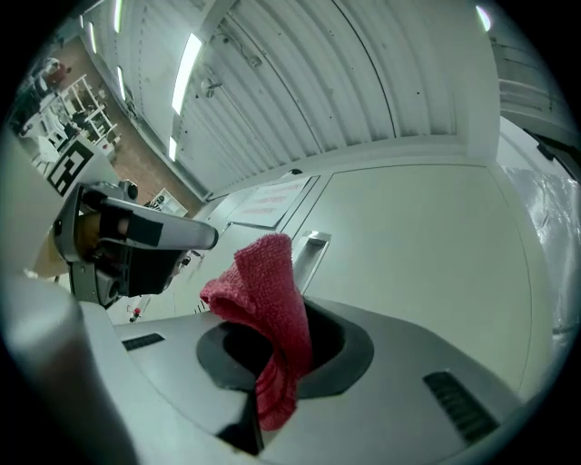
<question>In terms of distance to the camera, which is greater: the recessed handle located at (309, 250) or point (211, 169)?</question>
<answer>point (211, 169)</answer>
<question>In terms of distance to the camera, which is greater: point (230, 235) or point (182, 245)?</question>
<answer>point (230, 235)</answer>
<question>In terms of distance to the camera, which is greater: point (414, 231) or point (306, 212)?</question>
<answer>point (306, 212)</answer>
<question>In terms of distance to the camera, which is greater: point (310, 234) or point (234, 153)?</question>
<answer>point (234, 153)</answer>
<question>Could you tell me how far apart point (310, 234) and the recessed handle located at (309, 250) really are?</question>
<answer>0.9 in</answer>
